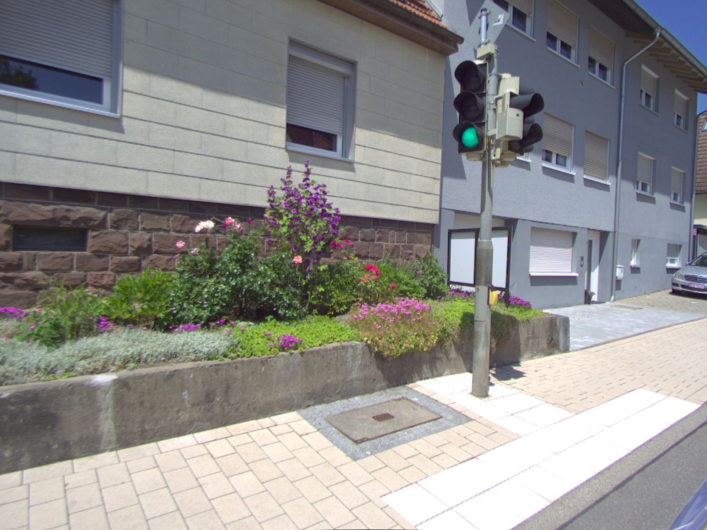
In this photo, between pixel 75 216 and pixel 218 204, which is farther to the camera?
pixel 218 204

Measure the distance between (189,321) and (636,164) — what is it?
1452cm

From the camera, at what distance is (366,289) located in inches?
215

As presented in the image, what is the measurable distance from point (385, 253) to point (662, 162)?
515 inches

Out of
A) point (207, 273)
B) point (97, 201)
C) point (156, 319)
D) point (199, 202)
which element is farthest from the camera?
point (199, 202)

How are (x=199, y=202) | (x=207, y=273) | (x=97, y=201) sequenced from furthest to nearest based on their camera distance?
1. (x=199, y=202)
2. (x=97, y=201)
3. (x=207, y=273)

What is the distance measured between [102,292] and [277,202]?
2.12 m

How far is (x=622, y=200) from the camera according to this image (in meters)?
13.0

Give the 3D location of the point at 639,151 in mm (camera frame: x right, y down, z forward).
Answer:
(9155, -3496, 13628)

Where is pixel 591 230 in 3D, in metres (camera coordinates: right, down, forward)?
(6.98, -0.97, 12.57)

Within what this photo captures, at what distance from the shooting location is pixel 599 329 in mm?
8288

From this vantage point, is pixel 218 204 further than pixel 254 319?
Yes

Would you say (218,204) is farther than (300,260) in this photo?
Yes

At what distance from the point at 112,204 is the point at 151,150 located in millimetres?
755

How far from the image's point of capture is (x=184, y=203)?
221 inches

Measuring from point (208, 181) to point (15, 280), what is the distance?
2.28 metres

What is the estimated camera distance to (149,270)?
543 centimetres

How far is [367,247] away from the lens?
733cm

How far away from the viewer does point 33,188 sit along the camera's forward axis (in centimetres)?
472

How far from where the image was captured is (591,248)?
12517mm

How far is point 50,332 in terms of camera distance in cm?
374

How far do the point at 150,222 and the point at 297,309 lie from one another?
2.19m

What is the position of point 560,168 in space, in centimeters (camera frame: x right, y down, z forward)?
(528, -236, 1092)
